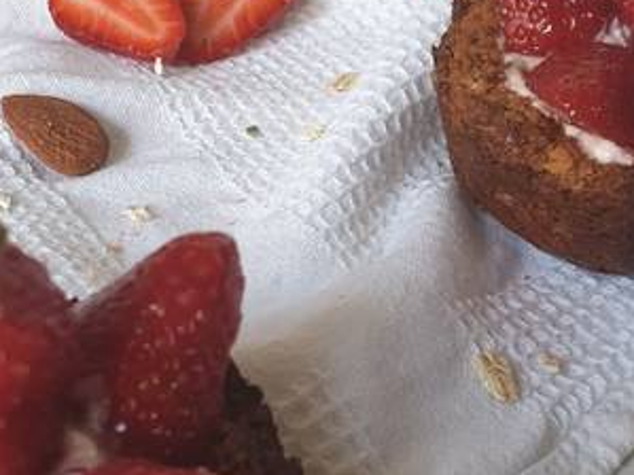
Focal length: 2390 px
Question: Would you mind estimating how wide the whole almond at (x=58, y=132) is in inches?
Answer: 0.5 inches.

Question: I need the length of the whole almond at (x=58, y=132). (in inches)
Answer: 0.9 inches.

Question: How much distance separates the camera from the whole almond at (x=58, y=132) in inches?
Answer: 17.2 inches.

